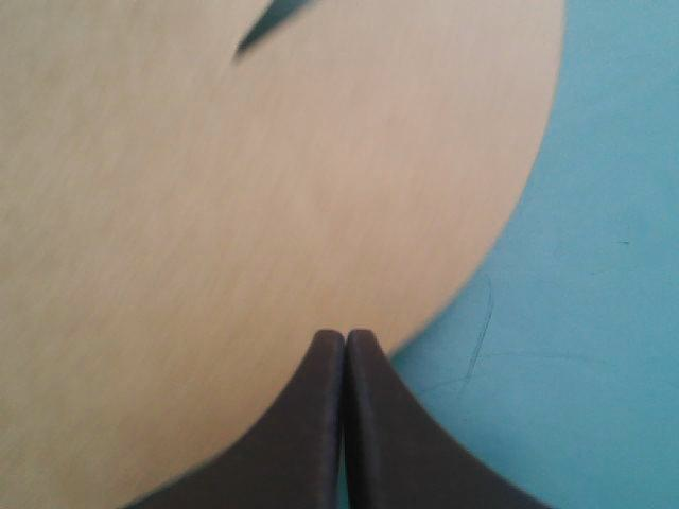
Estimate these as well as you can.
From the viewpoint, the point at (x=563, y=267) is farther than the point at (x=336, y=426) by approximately 128mm.
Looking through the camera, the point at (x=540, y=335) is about 207mm away.
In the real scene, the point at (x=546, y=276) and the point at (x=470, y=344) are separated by 42mm, point to point.
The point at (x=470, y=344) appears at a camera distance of 208mm.
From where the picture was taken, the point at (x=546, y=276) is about 212mm away.
